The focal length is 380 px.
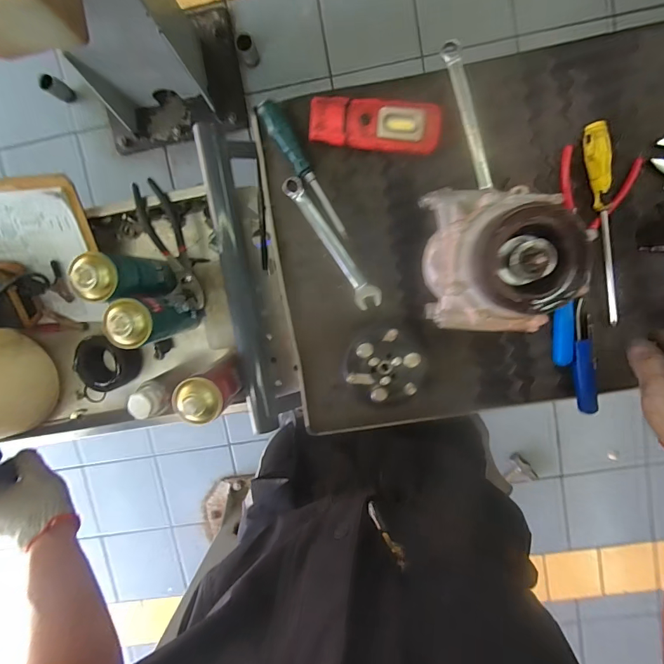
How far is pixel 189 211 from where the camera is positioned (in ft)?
2.011

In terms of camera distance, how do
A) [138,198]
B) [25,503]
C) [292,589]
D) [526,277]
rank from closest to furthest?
[292,589] < [526,277] < [25,503] < [138,198]

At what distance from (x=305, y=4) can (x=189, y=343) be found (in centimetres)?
122.5

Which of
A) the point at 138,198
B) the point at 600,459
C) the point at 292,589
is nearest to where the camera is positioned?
the point at 292,589

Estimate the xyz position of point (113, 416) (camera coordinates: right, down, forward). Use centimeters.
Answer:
(-40.5, 15.6, 70.0)

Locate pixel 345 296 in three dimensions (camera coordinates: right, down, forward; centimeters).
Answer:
(1.8, -4.8, 51.0)

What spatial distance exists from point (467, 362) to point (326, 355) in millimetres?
195

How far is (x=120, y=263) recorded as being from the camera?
479 millimetres

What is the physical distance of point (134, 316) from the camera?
1.522 feet

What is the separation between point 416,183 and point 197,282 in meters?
0.350

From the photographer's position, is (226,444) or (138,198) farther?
(226,444)

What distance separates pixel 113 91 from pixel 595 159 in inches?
51.16

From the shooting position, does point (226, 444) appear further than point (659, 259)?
Yes

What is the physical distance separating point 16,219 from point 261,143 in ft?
1.233

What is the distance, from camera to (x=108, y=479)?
145.1cm

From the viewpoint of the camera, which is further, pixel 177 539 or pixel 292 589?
pixel 177 539

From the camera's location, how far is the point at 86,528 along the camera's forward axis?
4.735ft

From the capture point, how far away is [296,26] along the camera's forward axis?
1.229 metres

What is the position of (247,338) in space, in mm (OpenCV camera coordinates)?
(-124, 10, 553)

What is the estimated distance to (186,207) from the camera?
608mm

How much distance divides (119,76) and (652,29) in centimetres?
123.8

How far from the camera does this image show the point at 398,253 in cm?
50.9

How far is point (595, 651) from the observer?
1.407m
